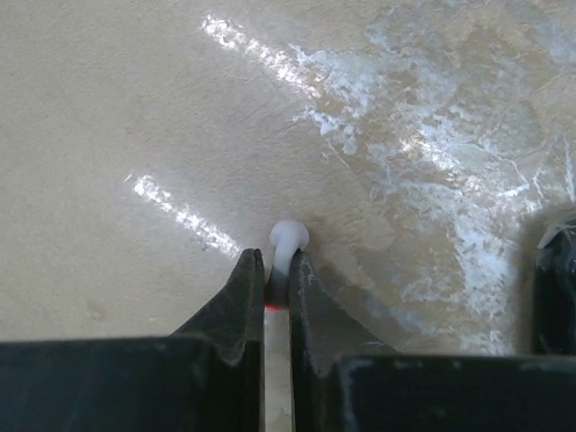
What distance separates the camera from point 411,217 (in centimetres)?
15.3

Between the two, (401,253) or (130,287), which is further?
(130,287)

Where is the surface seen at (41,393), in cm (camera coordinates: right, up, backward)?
(-1.7, -1.2, -3.2)

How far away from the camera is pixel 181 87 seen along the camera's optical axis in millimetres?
168

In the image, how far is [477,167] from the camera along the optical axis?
5.81 inches

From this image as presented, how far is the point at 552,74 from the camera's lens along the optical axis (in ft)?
0.464

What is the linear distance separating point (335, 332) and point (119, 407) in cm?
5.5

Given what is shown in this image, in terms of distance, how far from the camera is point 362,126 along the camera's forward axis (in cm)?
15.5

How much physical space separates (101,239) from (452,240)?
0.427ft

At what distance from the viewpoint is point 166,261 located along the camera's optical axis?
6.80 inches

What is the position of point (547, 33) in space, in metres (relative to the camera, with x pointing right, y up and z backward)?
(0.081, 0.057, -0.141)

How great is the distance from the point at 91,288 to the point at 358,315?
0.105 m

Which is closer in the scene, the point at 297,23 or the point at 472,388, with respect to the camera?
the point at 472,388

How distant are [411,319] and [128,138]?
0.403ft

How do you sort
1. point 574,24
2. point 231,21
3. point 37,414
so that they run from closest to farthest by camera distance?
point 37,414 < point 574,24 < point 231,21

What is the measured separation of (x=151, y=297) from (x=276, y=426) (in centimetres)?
6.7

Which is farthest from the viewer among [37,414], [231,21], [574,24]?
[231,21]

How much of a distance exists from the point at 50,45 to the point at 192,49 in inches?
2.41

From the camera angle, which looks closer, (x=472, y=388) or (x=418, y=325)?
(x=472, y=388)

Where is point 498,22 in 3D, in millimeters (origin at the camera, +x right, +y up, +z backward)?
(67, 62, -144)

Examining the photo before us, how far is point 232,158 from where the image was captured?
165mm

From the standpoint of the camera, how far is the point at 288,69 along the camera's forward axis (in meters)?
0.159

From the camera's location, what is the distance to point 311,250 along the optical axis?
0.161 m
